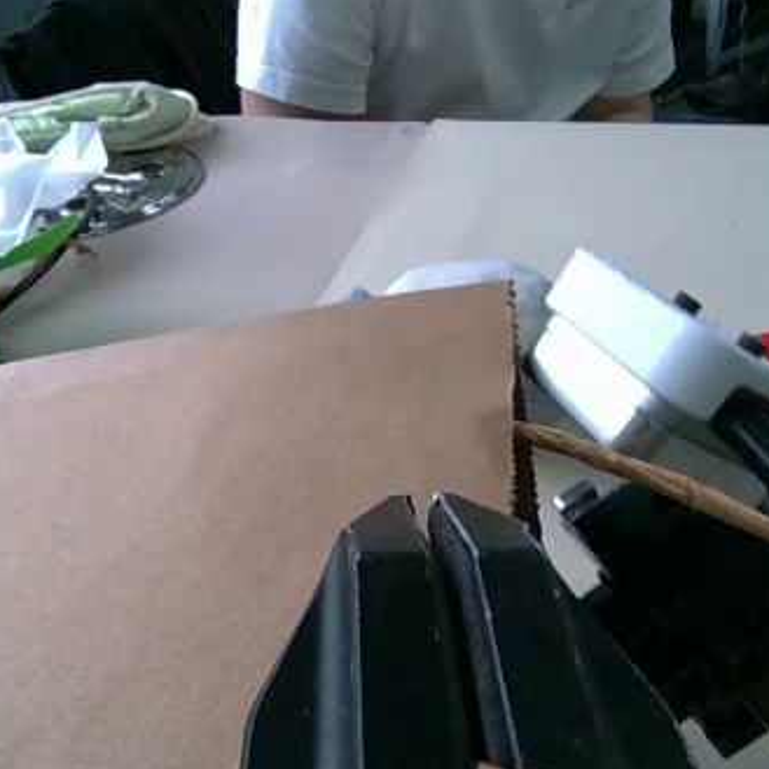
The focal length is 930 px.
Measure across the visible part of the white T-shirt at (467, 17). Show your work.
Physical span ≈ 42.8 cm
Edges: (239, 17), (669, 17)
Span in pixels = 669 − 239 = 430 px
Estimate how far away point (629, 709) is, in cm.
6.7
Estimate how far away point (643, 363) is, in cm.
14.6
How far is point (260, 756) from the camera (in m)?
0.064
